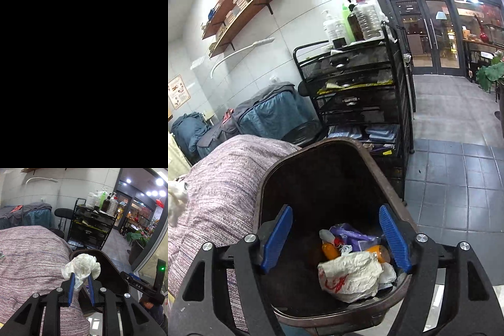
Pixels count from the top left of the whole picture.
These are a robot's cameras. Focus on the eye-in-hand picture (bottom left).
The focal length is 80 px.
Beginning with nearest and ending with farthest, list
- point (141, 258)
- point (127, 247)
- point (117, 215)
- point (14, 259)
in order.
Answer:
point (14, 259), point (117, 215), point (141, 258), point (127, 247)

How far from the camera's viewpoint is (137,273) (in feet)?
4.194

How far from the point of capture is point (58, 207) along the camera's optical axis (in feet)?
3.367

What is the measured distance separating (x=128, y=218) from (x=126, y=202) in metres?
0.956

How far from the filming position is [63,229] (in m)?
1.073

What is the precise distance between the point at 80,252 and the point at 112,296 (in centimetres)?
32.1

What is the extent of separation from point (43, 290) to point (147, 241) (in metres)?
2.225

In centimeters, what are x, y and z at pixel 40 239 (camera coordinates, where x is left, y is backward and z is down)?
(16.2, -26.6, -4.9)

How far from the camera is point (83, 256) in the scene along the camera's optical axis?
11.8cm

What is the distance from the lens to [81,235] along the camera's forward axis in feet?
2.347

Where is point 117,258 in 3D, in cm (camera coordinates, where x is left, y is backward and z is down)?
(-80.6, -180.1, 15.0)

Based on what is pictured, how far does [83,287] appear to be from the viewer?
239 millimetres

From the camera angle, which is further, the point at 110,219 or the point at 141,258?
the point at 141,258

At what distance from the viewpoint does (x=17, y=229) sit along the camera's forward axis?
11.00 inches

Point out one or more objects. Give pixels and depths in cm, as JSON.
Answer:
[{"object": "dark bin", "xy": [108, 270], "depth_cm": 39.4}, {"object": "crumpled white tissue", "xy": [83, 267], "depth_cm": 10.9}, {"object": "striped bedcover", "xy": [21, 261], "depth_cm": 19.3}]

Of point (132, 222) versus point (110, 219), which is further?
point (132, 222)

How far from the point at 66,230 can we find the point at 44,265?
0.933 metres

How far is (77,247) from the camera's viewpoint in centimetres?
71.7
